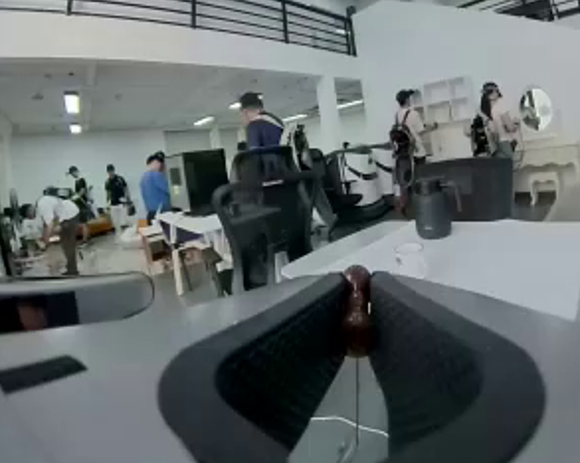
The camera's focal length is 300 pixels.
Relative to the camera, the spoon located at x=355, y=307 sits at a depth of 11.1 centimeters.
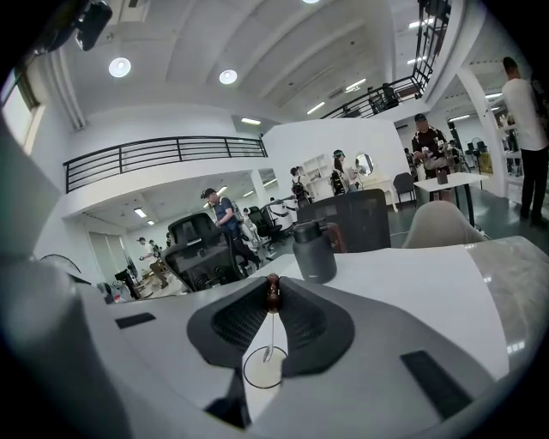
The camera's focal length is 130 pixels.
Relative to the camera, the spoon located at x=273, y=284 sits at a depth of 10.2 centimeters.
